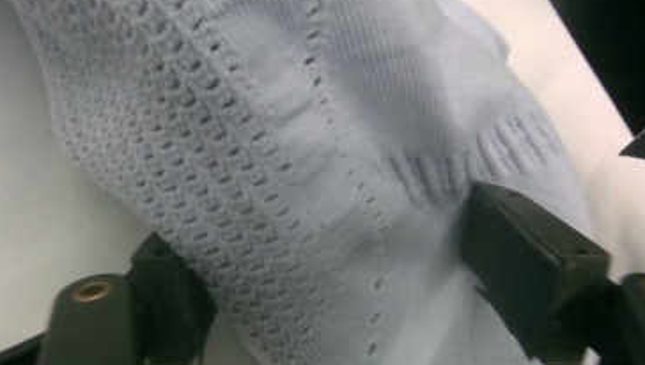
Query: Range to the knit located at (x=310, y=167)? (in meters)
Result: 0.077 m
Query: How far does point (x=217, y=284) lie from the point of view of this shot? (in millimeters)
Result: 78 mm
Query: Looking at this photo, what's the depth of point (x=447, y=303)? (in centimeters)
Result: 9.7 cm
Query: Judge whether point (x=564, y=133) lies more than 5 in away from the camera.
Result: Yes
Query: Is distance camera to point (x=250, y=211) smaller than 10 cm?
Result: Yes
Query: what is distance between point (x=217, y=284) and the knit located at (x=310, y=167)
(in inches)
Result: 1.2 in
